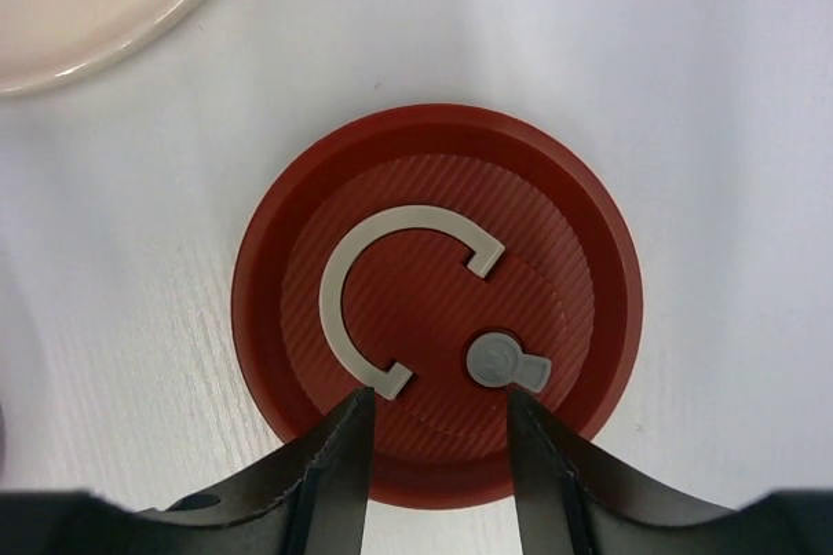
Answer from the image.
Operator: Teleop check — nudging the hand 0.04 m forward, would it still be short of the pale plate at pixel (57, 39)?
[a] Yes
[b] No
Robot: a
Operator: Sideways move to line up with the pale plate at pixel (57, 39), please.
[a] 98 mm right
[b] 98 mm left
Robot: b
